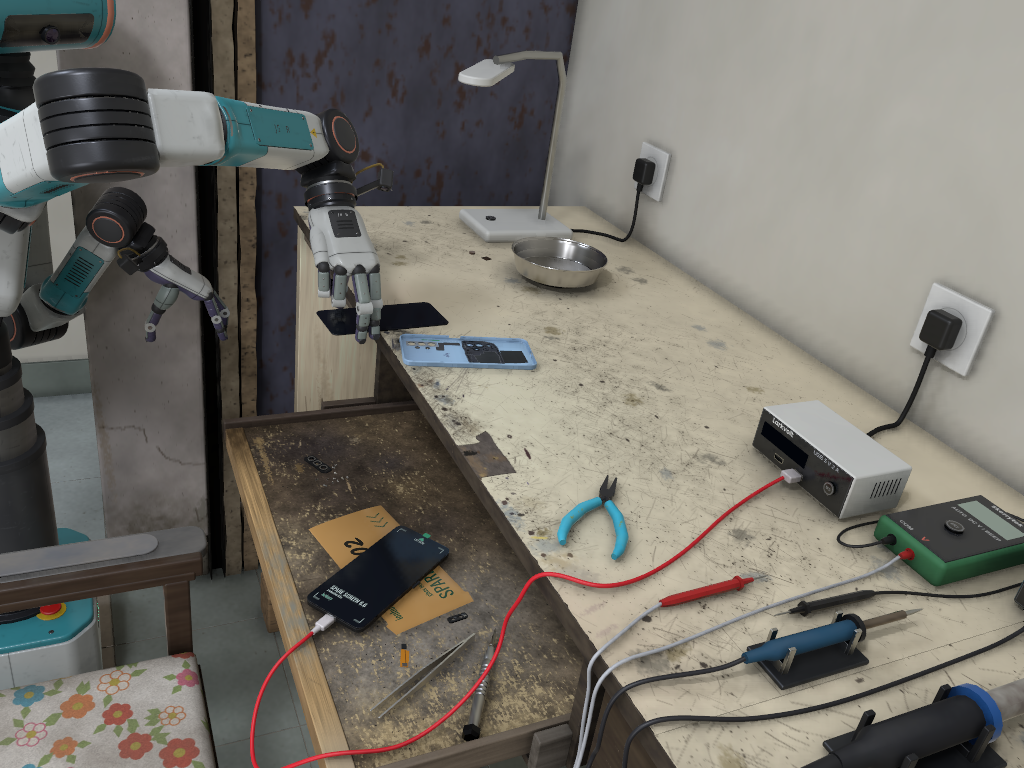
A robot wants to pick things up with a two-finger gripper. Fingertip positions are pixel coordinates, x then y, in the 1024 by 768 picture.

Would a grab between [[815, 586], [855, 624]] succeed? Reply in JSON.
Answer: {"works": true}

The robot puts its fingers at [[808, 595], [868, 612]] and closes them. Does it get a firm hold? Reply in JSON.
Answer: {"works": false, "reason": "slips"}

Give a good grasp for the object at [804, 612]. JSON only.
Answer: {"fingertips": [[827, 591], [851, 616]]}

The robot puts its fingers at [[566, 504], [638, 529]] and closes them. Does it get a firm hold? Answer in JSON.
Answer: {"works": true}

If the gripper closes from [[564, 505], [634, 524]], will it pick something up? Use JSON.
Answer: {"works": true}

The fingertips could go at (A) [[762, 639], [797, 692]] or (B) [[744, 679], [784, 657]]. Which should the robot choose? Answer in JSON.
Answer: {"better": "A", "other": "too_narrow"}

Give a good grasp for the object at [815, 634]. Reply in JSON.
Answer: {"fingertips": [[748, 638], [826, 685]]}

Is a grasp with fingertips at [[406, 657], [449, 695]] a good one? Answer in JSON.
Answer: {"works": true}

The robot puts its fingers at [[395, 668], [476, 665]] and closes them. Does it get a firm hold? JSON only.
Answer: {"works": false, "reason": "blocked"}

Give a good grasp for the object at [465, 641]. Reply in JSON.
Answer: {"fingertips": [[414, 665], [440, 684]]}

